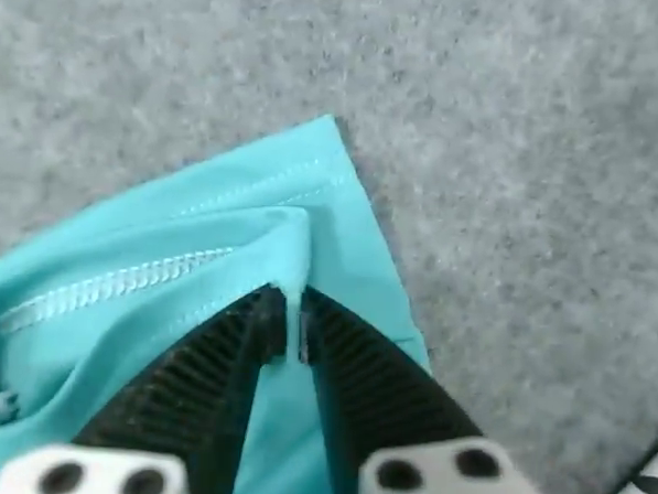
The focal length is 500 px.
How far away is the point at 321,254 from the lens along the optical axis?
128 millimetres

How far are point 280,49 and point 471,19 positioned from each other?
0.049 metres

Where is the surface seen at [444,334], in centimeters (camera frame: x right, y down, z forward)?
(3.3, 2.5, 14.4)

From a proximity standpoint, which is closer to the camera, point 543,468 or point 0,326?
point 0,326

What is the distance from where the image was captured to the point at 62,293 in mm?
118

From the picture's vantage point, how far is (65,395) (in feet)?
0.373

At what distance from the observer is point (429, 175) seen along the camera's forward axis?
0.441ft

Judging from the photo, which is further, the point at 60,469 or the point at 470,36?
the point at 470,36

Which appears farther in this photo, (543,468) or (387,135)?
(543,468)

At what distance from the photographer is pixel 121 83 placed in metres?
0.121

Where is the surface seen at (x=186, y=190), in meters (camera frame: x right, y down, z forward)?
(-0.034, -0.014, 0.120)

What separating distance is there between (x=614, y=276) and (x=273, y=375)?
100 mm

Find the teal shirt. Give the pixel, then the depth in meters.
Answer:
(180,257), 0.122 meters

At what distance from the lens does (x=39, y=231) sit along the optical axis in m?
0.127

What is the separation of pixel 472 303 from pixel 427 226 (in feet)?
0.086

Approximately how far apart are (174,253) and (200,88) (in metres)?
0.041

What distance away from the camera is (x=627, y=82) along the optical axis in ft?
0.446

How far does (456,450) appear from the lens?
0.265 feet
